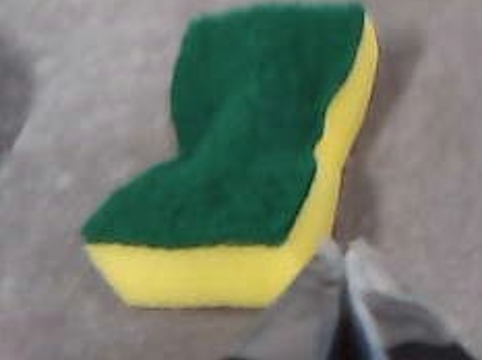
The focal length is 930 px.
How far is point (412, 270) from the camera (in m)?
0.258
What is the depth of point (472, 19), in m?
0.328
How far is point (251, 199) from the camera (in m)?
0.249
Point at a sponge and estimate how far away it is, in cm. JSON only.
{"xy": [220, 224], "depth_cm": 24.7}
